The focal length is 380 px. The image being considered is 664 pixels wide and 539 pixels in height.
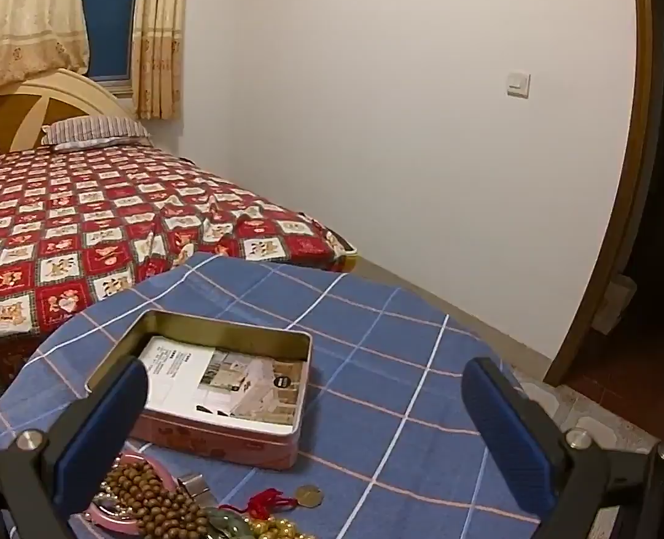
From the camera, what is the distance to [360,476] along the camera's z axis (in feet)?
0.977

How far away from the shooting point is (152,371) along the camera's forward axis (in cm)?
37.7

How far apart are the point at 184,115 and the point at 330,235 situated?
2057 millimetres

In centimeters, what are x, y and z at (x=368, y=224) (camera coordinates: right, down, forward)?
(18.2, -22.1, 186.8)

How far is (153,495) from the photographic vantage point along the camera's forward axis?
0.212 meters

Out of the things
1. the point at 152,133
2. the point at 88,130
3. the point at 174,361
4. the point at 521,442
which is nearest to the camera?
the point at 521,442

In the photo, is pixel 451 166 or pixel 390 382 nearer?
pixel 390 382

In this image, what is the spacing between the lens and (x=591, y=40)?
87.7 cm

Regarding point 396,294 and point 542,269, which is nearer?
point 396,294

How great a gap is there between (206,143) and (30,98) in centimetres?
134.2

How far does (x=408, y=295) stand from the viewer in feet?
1.956

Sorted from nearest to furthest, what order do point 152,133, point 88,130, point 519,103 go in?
1. point 519,103
2. point 88,130
3. point 152,133

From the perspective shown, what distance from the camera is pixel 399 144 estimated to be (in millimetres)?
1600

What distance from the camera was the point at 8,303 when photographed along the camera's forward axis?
1.386ft

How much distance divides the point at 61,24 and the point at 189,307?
2.265 m

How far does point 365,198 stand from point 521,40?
3.470 ft

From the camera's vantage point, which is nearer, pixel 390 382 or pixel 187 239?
pixel 390 382

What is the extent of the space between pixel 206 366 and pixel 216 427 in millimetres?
135

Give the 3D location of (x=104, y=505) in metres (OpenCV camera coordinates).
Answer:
(-0.167, 0.183, 0.205)

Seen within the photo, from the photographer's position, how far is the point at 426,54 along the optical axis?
1.366 m

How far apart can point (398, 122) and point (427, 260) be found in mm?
632

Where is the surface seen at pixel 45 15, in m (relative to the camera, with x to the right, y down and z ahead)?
(-1.630, -1.474, 1.313)

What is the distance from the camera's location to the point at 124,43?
1.858 metres
